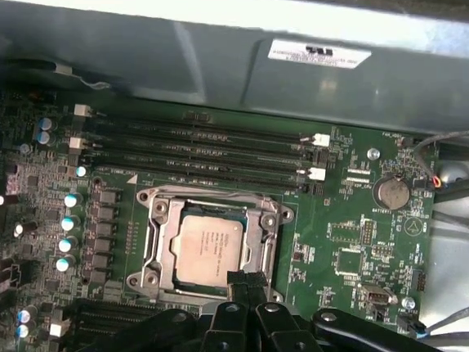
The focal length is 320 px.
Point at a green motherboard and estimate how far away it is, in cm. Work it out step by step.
Pixel: (347, 186)
Edge pixels: (6, 222), (431, 208)
Apparent size = sqrt((431 - 6)^2 + (222 - 208)^2) = 425 px
Real size ≈ 28.5 cm
Depth = focal length * real size / apparent size = 320 * 28.5 / 425 = 21.5 cm
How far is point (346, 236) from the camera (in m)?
0.215
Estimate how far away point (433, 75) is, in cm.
10.8
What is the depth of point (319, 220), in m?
0.215
